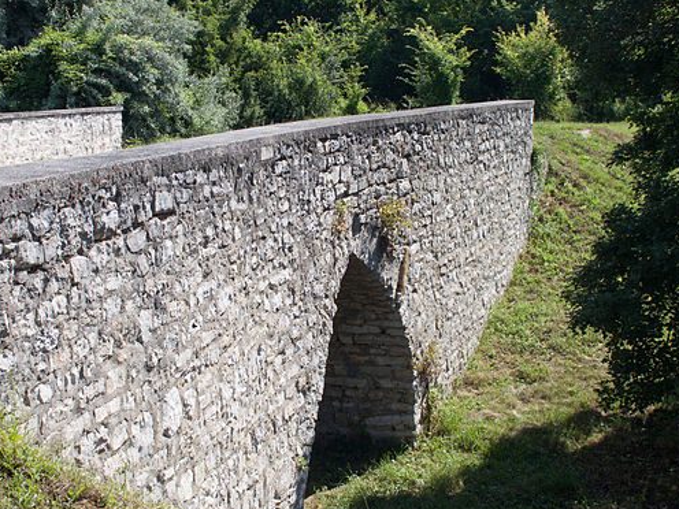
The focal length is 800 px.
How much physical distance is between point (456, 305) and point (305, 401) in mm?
4571

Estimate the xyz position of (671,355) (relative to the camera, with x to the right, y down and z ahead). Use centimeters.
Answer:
(322, 98, 791)

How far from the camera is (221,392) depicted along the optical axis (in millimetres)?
5222

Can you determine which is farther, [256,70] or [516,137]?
[256,70]

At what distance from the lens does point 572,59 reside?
9.98m

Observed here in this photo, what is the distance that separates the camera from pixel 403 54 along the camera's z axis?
27.6 m

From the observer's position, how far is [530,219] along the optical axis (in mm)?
15356

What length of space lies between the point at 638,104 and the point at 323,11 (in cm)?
2137

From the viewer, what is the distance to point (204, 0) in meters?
30.4

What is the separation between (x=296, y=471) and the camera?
6468 mm

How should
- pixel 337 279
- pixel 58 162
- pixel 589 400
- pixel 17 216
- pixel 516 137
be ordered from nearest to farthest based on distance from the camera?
1. pixel 17 216
2. pixel 58 162
3. pixel 337 279
4. pixel 589 400
5. pixel 516 137

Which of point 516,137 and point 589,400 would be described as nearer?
point 589,400

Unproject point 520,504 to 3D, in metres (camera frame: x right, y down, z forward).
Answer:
(1.85, 2.55, 8.23)

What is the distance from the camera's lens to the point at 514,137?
1337cm

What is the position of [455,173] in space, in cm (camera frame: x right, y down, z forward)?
(147, -104, 1021)

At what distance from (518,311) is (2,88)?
12.0 metres

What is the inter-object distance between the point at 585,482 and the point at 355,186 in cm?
422

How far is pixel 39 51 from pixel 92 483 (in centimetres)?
1602

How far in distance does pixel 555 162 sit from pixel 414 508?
10874 mm

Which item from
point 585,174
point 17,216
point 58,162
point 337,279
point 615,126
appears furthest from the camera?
point 615,126

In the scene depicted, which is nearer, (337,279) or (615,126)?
(337,279)

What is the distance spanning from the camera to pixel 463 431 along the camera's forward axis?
973 cm

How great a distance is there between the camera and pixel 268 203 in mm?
5716
